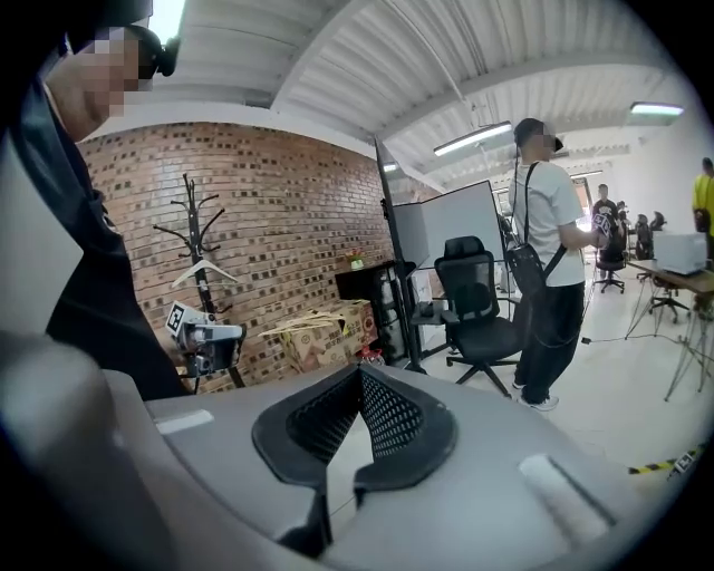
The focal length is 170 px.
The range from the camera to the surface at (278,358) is 111 centimetres.
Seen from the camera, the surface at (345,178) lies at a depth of 164 centimetres.
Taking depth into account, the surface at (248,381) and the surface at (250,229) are 107 centimetres apart.
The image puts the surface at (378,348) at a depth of 129 centimetres.
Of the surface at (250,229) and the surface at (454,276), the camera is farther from the surface at (454,276).
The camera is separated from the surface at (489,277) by 120 centimetres.
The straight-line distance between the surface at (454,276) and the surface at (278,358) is 151 centimetres.
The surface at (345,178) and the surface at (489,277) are 169 centimetres apart.
